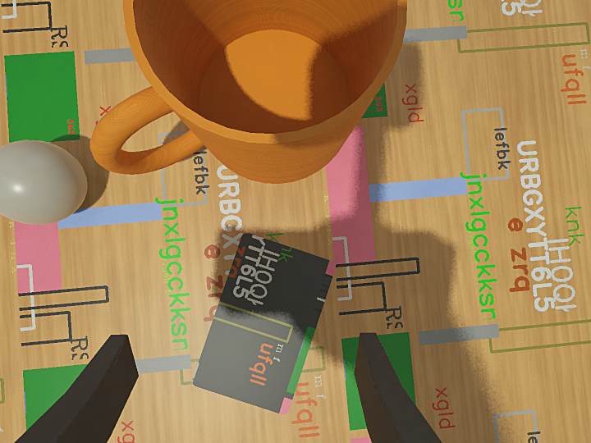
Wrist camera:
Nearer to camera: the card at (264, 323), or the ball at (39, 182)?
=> The ball, by the look of it.
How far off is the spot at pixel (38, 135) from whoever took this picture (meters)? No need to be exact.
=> Depth: 0.18 m.
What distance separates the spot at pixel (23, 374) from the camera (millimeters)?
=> About 171 mm.
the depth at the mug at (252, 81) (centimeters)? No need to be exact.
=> About 18 cm.
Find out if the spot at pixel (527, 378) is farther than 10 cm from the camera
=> Yes
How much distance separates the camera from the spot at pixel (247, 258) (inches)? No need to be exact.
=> 7 in or so.
